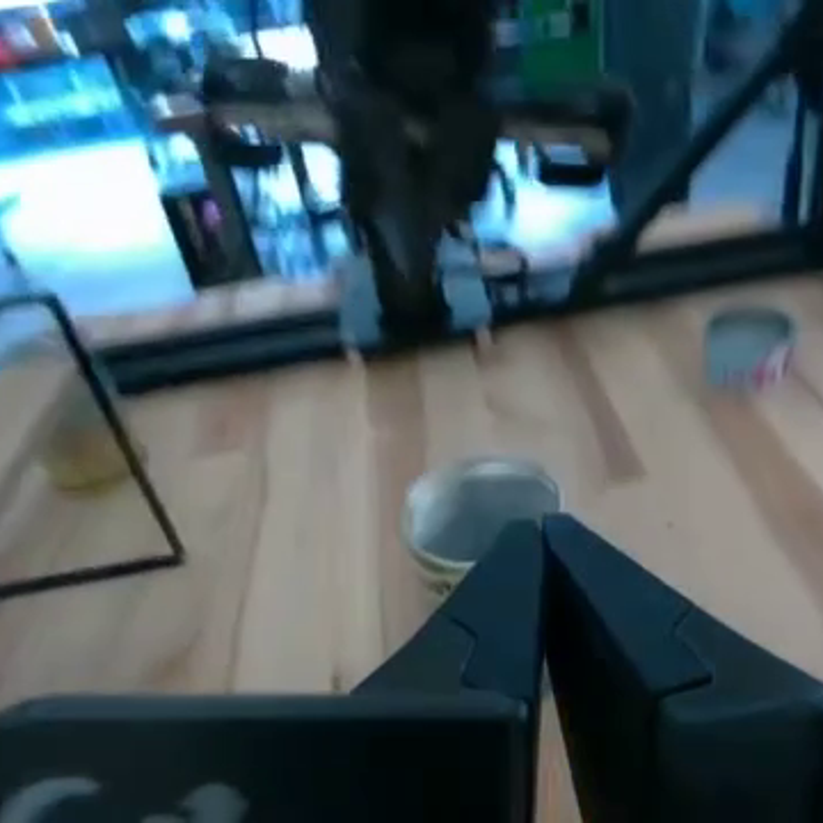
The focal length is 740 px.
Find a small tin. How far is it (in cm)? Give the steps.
Pixel: (750, 332)
Edge pixels: (705, 348), (792, 348)
Size in pixels = 792 − 705 = 87 px
Physical size ≈ 5.6 cm
Distance = focal length × physical size ÷ size in pixels = 740 × 5.6 ÷ 87 = 47.6 cm
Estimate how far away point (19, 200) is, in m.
3.331
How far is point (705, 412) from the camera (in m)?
0.500
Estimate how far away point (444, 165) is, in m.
0.301
